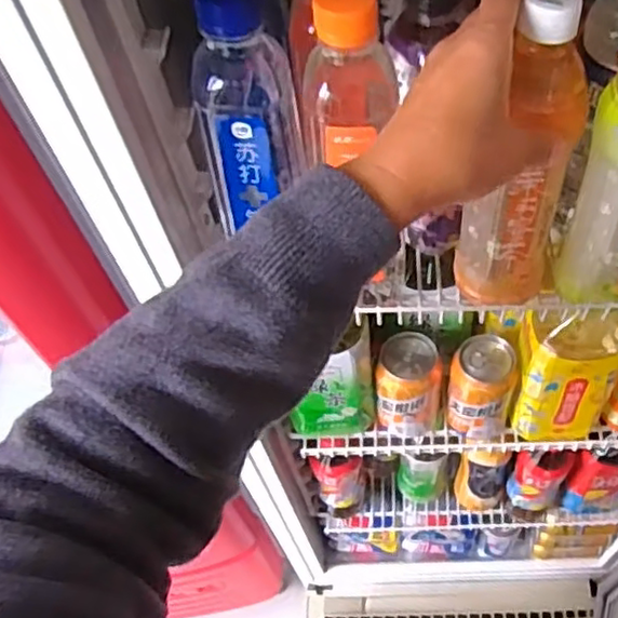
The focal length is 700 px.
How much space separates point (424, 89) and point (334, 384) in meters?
0.350

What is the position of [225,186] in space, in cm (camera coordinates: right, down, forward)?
(-4.7, -7.1, 44.1)

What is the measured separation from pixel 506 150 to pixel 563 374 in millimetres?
318

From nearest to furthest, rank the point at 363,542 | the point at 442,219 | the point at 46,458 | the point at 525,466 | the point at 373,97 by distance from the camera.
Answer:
1. the point at 46,458
2. the point at 373,97
3. the point at 442,219
4. the point at 525,466
5. the point at 363,542

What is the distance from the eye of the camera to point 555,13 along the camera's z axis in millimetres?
344

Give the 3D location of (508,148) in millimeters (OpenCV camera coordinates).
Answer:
(96, -74, 329)

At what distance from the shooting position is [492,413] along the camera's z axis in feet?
2.157

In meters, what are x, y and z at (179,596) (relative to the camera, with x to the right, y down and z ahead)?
(-0.210, 0.486, 1.160)

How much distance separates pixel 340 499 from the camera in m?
0.860

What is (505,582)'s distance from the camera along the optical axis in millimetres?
1082

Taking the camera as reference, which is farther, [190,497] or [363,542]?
[363,542]

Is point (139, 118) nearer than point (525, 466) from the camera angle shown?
Yes

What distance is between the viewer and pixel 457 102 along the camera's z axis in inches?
12.60

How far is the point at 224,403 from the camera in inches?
11.58

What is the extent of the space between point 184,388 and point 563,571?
3.238 ft

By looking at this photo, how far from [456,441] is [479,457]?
8.5 cm

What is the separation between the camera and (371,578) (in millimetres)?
1118

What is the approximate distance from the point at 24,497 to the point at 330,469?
559 mm

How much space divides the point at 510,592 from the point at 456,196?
961 mm

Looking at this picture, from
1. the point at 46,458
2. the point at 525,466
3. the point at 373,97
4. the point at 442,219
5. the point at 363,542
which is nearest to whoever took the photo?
the point at 46,458

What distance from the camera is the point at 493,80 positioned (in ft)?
1.062

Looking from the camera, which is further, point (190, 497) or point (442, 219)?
point (442, 219)

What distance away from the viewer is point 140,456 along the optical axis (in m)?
0.281
